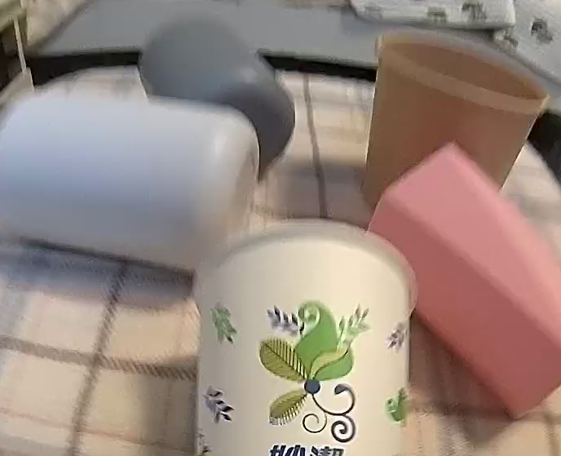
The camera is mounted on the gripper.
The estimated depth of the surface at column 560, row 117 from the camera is 163.5 cm.
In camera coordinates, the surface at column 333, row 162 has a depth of 30.3 cm.
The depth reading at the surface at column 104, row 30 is 108.9 cm.
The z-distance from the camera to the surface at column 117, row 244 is 19.7 cm.
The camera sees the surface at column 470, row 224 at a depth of 17.5 cm.
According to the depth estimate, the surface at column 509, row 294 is 16.2 cm from the camera.
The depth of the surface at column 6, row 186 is 18.2 cm.
